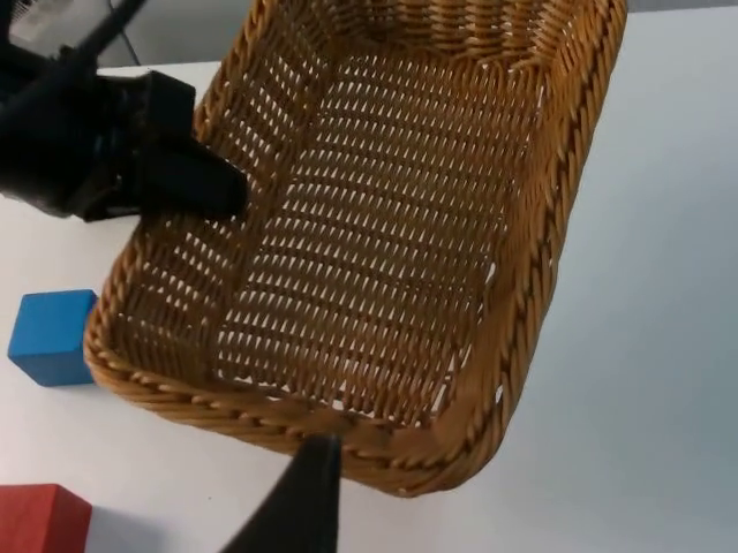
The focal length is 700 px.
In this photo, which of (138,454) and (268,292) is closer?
(268,292)

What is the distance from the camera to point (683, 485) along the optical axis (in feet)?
1.44

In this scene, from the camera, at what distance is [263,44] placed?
0.41 meters

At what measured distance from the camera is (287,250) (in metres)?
0.41

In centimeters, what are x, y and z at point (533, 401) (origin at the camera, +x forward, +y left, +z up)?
(47.4, -11.1, -7.1)

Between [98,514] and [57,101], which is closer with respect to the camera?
[57,101]

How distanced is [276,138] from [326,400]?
0.17 metres

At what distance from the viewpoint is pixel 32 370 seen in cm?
49.2

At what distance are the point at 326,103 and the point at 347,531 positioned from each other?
0.899 feet

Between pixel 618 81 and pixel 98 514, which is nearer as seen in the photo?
pixel 98 514

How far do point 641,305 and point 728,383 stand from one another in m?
0.07

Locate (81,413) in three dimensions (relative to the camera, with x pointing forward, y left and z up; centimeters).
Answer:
(50.3, 20.3, -8.3)

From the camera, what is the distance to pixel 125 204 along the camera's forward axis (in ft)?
1.08

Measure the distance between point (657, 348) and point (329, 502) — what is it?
1.453 ft

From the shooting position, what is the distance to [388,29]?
0.46m

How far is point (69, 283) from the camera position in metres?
0.56

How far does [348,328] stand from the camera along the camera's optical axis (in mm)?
376

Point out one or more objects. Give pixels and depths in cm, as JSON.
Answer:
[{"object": "basket", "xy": [381, 264], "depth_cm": 39.5}, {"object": "red cube", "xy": [42, 519], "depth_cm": 41.3}, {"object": "blue cube", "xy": [53, 335], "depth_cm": 47.8}]
